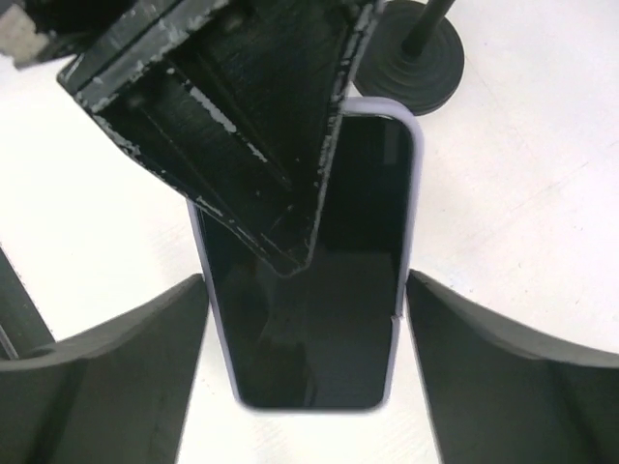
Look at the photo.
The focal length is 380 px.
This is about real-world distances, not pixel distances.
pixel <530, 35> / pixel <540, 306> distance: 10.7 in
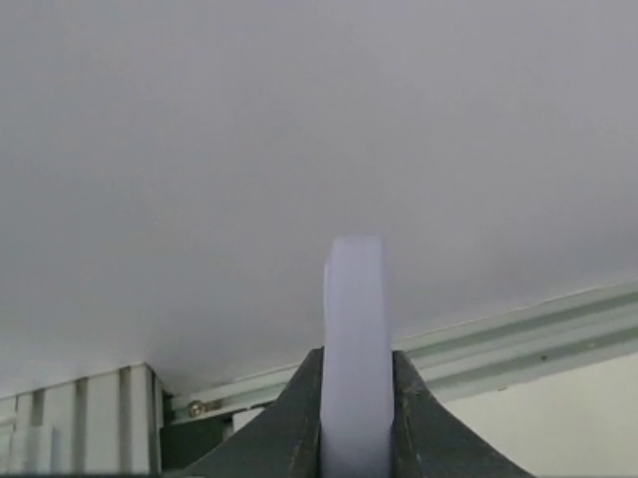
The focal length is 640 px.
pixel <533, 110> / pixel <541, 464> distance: 7.6 in
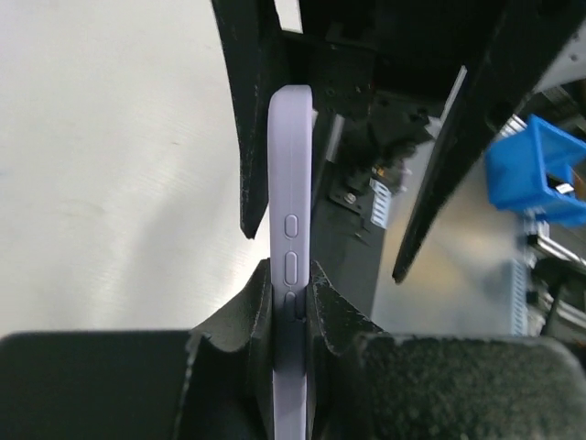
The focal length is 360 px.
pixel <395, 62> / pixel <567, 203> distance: 28.3 in
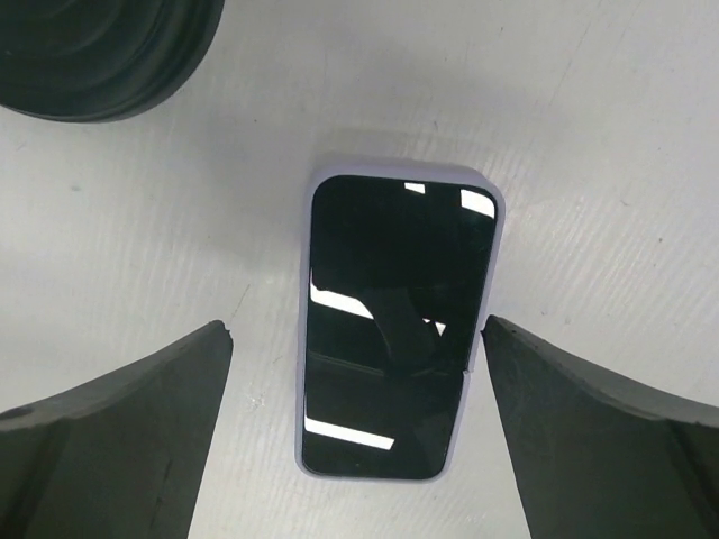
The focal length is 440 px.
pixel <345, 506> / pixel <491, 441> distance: 3.4 in
